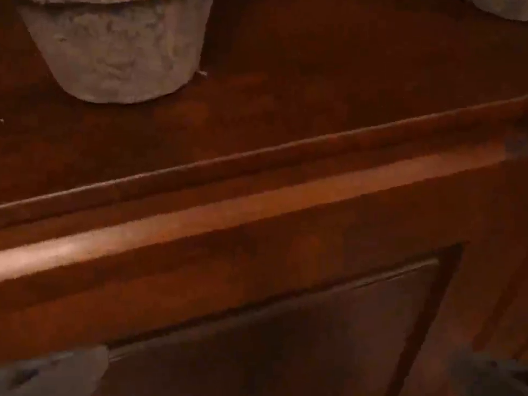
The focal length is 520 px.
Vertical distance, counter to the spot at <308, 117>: 0.0 centimetres
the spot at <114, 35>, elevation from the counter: 3.7 centimetres
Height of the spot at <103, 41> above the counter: 3.4 centimetres
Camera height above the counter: 12.7 centimetres
